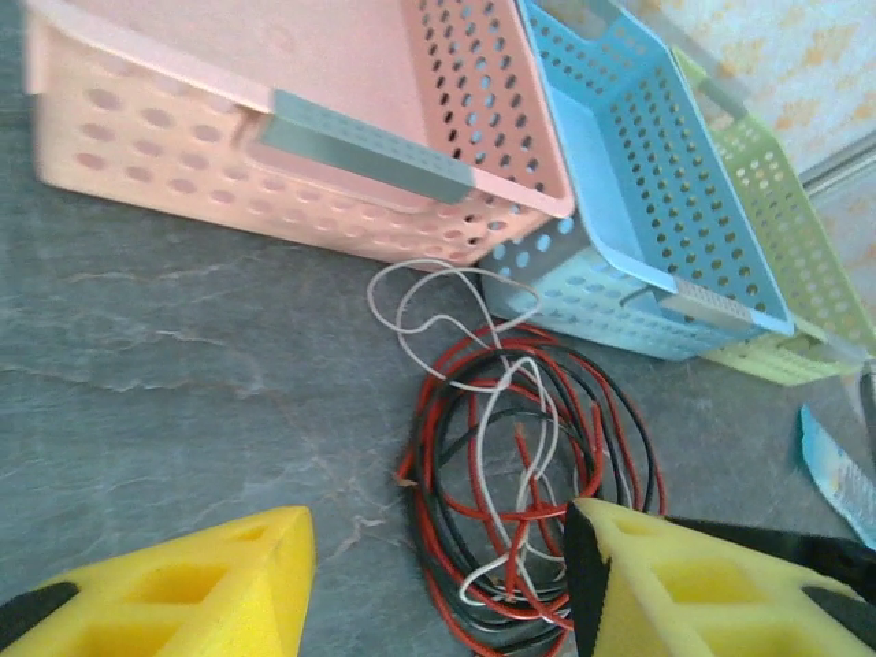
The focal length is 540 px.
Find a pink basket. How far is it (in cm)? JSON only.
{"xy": [420, 117], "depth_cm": 34.4}
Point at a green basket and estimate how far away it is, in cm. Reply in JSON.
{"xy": [835, 338], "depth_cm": 39.8}
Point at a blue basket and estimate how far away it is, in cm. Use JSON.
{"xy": [659, 273], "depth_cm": 26.3}
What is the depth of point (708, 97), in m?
0.540
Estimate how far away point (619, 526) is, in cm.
7.9
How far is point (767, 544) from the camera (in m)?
0.144
